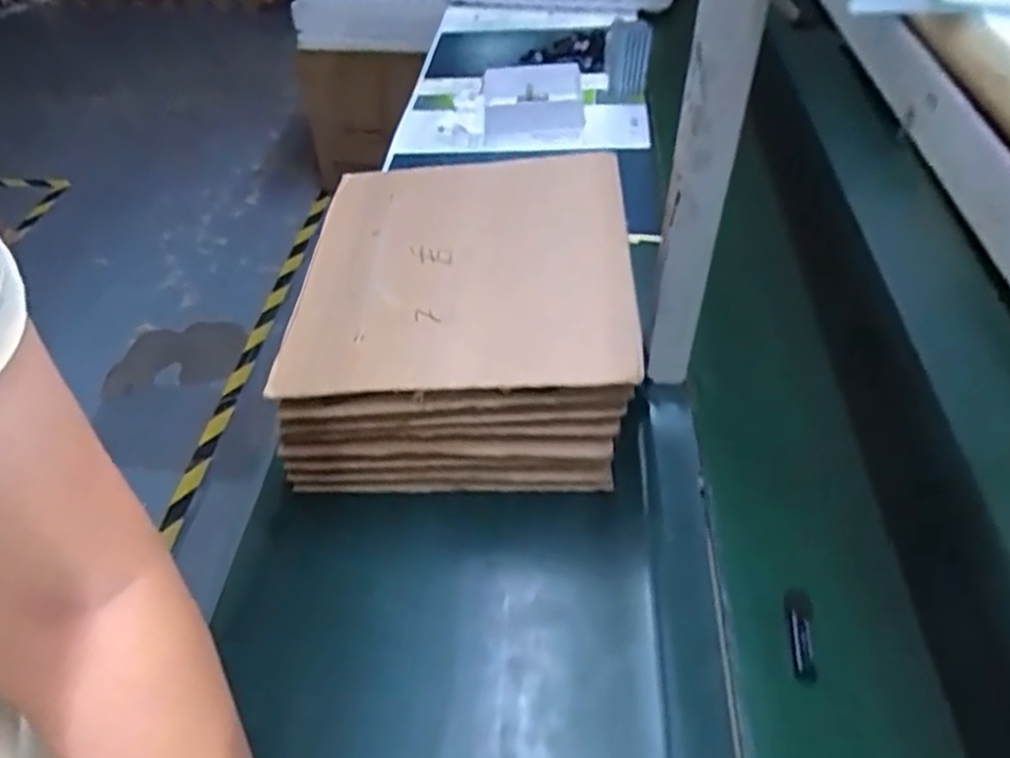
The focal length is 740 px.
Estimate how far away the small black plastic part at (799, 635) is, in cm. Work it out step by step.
Edge pixels: (796, 589), (803, 681)
Physical size ≈ 7.2 cm
Size in pixels = sqrt((803 - 796)^2 + (681 - 589)^2) = 92 px
Distance = focal length * physical size / size in pixels = 740 * 7.2 / 92 = 57.9 cm
